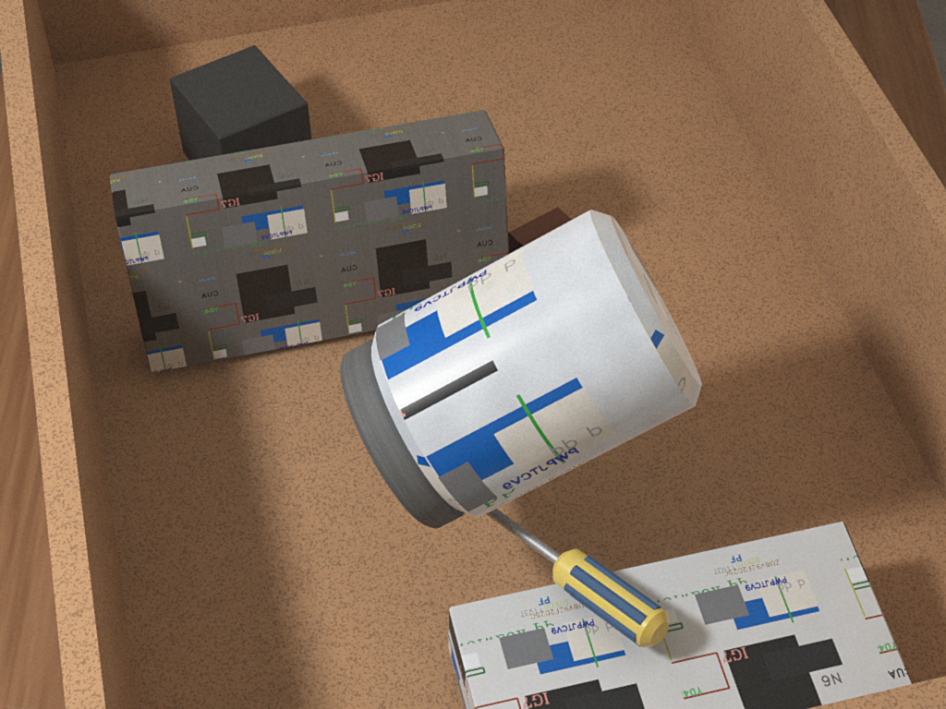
Q1. For this image, is the point at <560, 8> less than 70 cm away from the camera?
A1. no

Q2. Tell me which of the point at <267, 111> and the screwdriver @ <598, 589> sits nearer to the lens.
A2. The screwdriver @ <598, 589>.

Q3. Which is the more faraway one, the jar @ <518, 373> or the block @ <237, 106>?
A3. The more distant is the block.

Q4. Is the point at <660, 284> out past 200 cm from the camera?
A4. no

Q5. the point at <831, 486> vs the point at <506, 278>, which is further away
A5. The point at <831, 486>.

